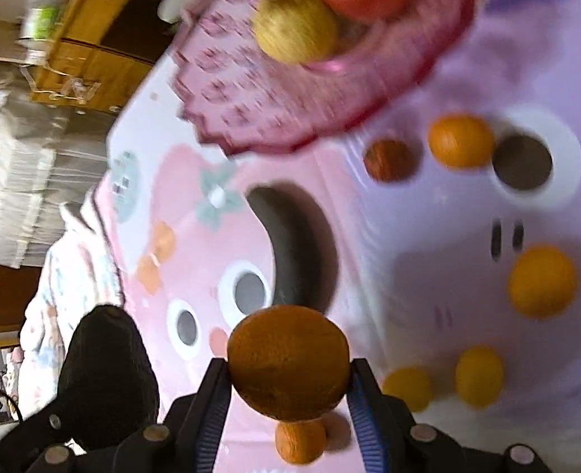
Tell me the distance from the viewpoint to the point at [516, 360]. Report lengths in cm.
17.0
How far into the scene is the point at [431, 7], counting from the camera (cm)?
19.5
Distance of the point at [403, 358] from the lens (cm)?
21.7
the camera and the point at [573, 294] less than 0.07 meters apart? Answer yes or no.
no
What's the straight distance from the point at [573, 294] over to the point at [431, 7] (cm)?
20.9
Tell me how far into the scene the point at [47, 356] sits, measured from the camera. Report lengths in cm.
107.2
